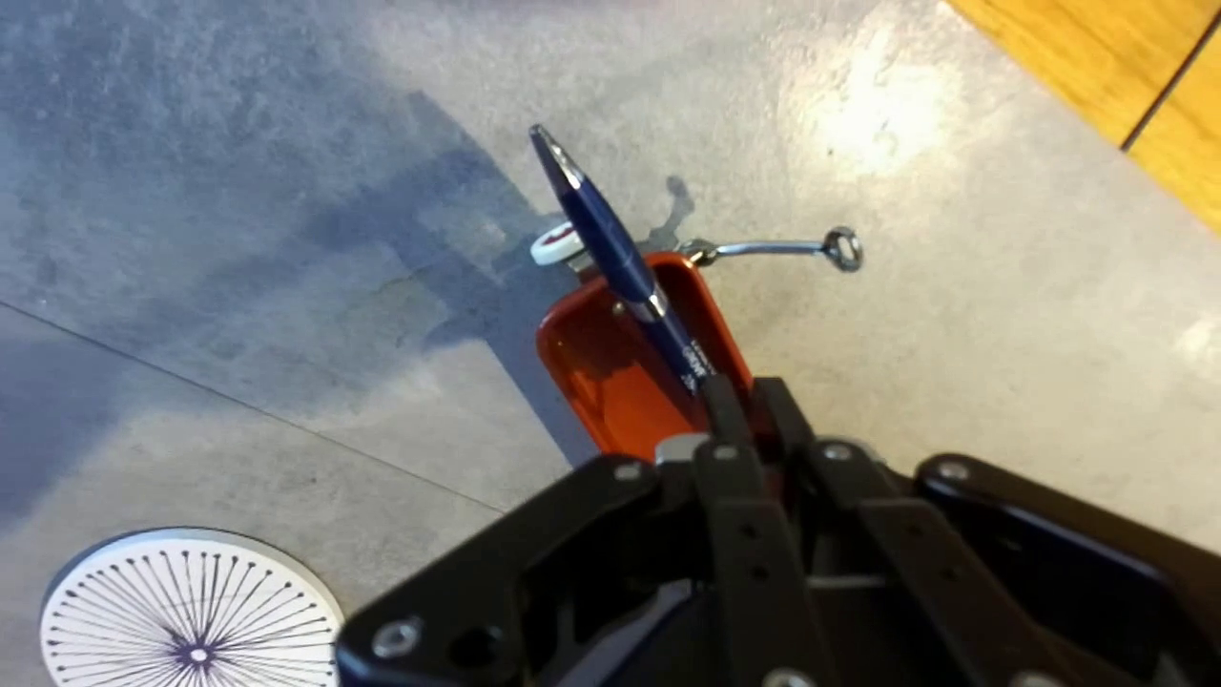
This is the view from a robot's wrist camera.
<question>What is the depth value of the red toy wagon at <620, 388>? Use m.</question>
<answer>About 0.211 m</answer>
